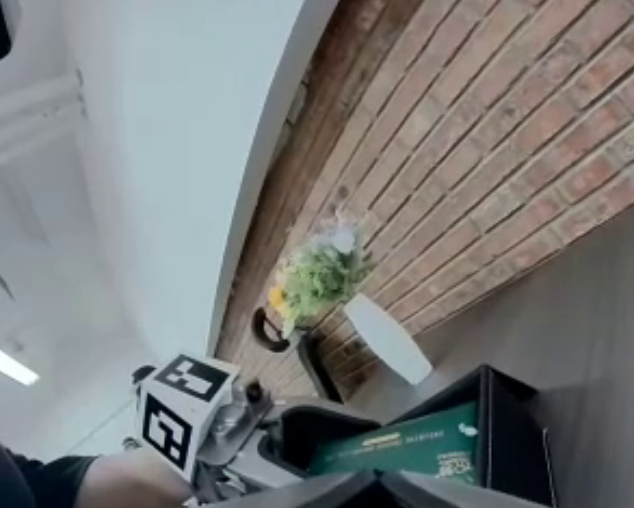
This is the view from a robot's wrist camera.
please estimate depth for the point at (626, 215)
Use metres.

Looks like 0.398 m.

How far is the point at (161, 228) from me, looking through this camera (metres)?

Around 1.591 m.

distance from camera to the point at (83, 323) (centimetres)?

Close to 368.7 cm.

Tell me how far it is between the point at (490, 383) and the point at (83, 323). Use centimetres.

Approximately 466.8 cm.

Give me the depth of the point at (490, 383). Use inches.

Around 7.9 in.

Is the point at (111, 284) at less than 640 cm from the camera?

yes

